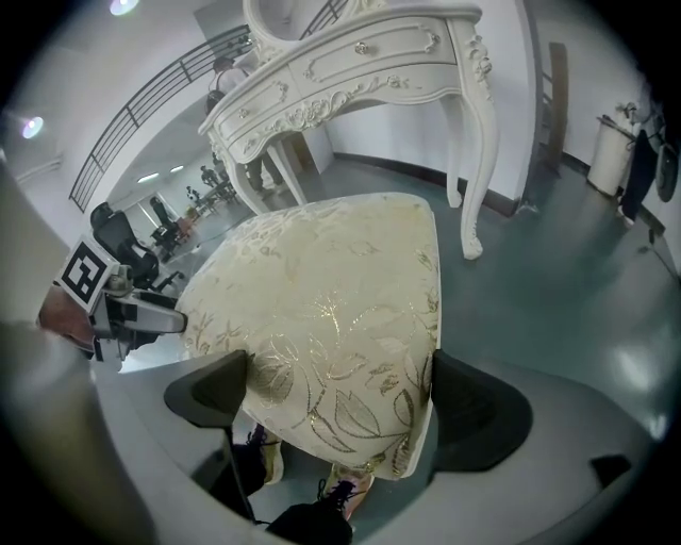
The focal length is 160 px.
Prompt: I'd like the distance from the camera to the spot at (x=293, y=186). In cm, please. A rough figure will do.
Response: 94 centimetres

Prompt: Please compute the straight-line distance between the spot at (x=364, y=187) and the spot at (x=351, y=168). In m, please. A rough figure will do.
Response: 0.60 metres

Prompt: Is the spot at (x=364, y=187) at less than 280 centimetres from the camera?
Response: yes

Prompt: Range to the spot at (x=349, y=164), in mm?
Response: 1706 millimetres

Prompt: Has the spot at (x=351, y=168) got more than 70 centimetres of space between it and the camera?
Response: yes

